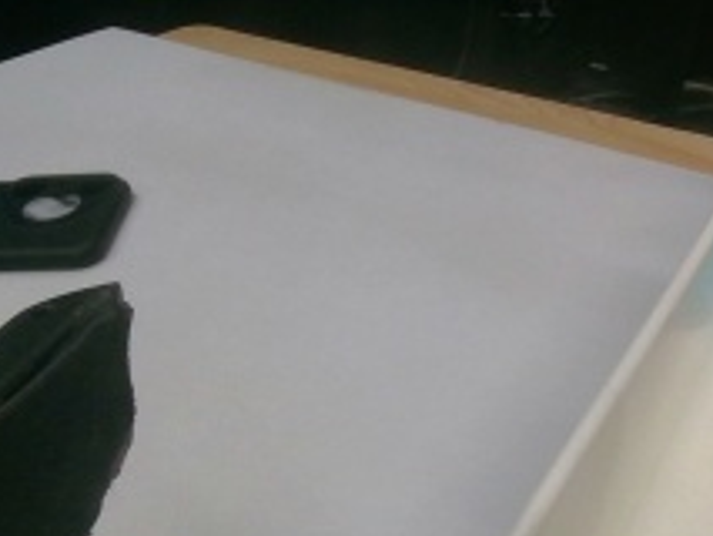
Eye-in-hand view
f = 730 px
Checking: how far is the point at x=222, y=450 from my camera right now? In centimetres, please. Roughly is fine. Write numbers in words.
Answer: twenty-five centimetres
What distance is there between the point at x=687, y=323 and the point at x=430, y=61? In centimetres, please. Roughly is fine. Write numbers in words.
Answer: one hundred fifty-two centimetres
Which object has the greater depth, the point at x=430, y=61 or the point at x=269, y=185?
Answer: the point at x=430, y=61
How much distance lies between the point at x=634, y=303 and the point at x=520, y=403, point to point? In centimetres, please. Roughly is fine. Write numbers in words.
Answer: eight centimetres
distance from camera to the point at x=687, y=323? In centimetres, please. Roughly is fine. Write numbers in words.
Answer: eighteen centimetres
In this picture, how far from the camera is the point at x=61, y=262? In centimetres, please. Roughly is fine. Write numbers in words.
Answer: thirty-four centimetres
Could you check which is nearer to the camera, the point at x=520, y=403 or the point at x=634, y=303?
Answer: the point at x=520, y=403
